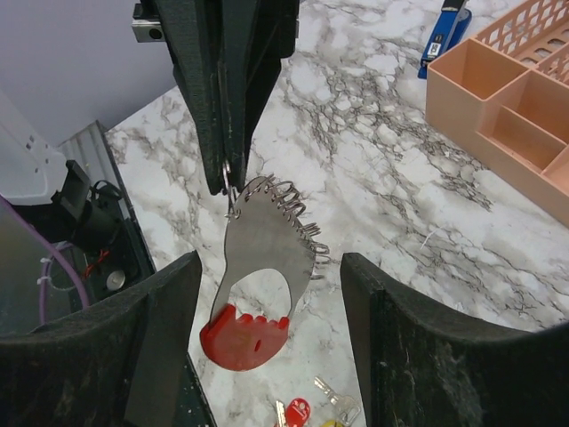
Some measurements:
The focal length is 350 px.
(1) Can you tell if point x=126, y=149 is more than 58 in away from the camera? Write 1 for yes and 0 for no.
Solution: 0
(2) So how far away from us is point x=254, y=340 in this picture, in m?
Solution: 0.166 m
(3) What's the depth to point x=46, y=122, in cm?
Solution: 65.5 cm
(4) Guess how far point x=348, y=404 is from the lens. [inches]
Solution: 13.2 in
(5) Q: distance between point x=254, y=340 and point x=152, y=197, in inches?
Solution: 17.3 in
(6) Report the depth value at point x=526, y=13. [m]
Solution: 0.419 m
